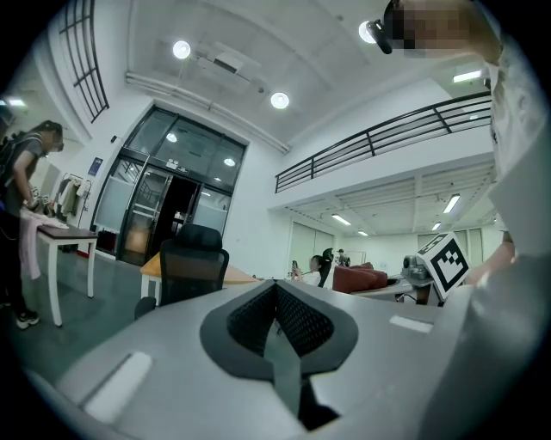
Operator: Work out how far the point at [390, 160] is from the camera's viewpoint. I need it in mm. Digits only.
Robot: 1542
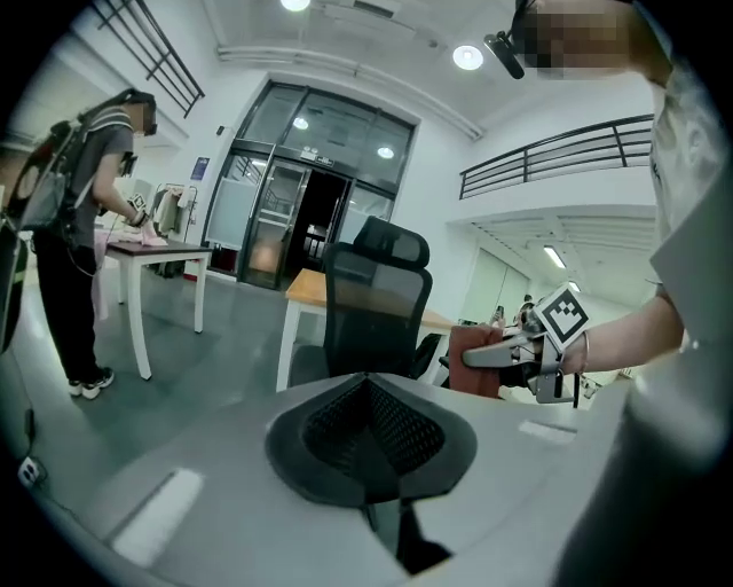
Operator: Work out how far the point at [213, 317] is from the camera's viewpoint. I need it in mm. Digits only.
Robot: 1435
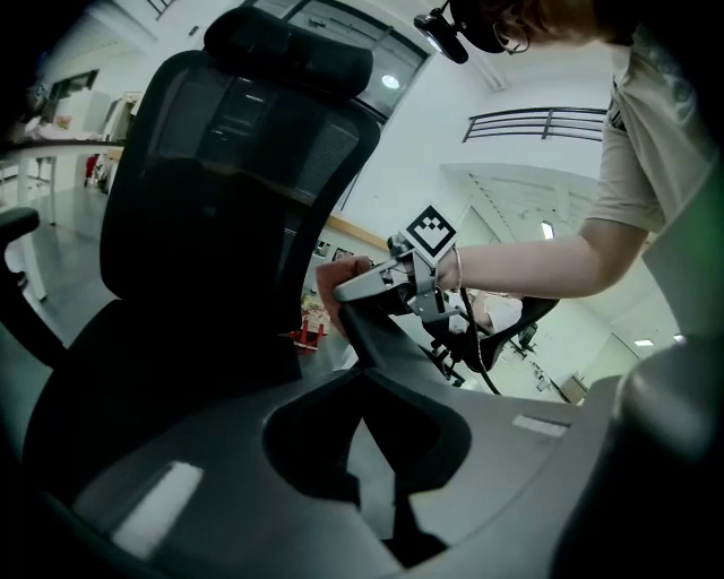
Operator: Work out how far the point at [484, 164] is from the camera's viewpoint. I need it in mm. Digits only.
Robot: 1750
